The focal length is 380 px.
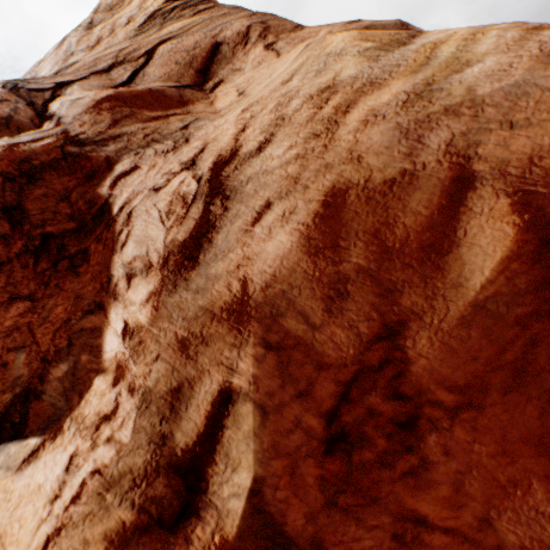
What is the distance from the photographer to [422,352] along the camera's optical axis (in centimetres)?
406

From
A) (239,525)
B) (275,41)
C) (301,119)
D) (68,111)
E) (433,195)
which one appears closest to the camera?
(239,525)

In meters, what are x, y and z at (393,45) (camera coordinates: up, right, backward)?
(3.39, 1.74, -6.24)

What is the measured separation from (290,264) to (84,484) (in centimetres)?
368

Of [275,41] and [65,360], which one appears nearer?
[65,360]

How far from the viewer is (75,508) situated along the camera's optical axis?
13.4 ft

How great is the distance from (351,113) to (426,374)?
3320 millimetres

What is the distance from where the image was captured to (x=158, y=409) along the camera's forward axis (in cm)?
483

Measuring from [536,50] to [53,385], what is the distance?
7.94 meters

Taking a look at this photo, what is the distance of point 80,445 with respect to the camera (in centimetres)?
467

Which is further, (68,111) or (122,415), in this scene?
(68,111)

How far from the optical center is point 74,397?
568 cm

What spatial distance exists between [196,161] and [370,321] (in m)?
3.83

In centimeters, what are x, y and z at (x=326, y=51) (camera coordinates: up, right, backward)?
(361, 81, -673)

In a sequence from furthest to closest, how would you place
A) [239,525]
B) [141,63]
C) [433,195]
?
[141,63] → [433,195] → [239,525]

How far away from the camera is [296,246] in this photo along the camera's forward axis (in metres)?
4.58

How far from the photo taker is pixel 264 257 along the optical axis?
15.4 ft

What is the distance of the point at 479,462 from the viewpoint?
3.84 m

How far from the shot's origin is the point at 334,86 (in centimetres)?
580

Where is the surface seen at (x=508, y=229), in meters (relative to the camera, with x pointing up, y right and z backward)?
(0.42, 2.29, -4.01)

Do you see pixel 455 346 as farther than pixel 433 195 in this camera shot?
No

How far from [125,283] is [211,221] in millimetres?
1617

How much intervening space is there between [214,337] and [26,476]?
10.8ft
